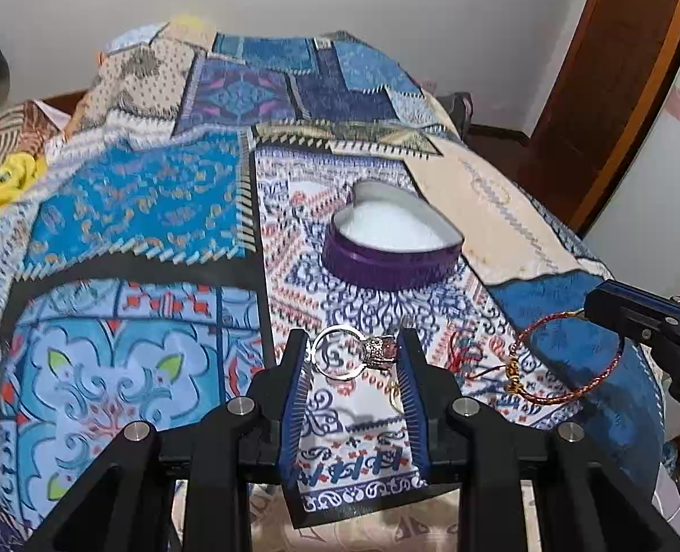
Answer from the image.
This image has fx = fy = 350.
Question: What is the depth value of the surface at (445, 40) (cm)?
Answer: ~143.7 cm

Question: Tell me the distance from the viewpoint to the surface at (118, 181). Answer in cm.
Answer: ~27.5 cm

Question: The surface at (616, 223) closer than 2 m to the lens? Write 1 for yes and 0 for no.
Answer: 1

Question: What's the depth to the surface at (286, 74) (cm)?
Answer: ~66.2 cm

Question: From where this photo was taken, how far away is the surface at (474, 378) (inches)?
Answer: ~7.8 in

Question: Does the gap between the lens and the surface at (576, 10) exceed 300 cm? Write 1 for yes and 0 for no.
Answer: 0

